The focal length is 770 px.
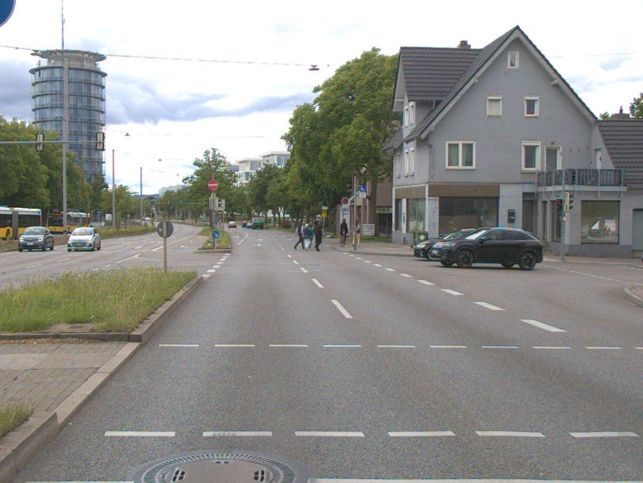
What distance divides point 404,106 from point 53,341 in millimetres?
43794

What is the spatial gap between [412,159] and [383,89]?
12.8 meters

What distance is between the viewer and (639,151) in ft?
140

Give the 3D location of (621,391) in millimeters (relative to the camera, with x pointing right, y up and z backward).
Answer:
(2882, -1369, -7601)

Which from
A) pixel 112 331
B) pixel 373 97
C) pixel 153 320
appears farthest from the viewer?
pixel 373 97

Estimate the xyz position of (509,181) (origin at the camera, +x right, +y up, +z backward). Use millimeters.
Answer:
(10709, 3270, -44524)

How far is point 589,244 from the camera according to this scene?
134 ft

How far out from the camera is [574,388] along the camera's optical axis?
7.65 m

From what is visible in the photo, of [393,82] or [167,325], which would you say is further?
[393,82]

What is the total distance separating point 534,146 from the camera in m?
44.7

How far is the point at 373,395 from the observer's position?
716 cm

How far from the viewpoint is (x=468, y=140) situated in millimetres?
44217

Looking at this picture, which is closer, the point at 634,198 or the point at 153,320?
the point at 153,320

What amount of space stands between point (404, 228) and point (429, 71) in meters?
9.88

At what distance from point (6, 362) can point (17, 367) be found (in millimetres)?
387

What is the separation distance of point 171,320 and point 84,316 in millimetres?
1761

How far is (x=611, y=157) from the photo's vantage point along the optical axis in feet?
140

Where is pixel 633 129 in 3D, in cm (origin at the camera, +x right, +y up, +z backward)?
(1726, 591, -4357)

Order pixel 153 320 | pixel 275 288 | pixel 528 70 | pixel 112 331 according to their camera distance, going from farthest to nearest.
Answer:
pixel 528 70 > pixel 275 288 > pixel 153 320 > pixel 112 331

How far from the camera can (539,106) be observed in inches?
1752

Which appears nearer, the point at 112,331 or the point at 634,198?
the point at 112,331

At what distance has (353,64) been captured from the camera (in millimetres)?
62257

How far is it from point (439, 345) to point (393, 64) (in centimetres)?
5331
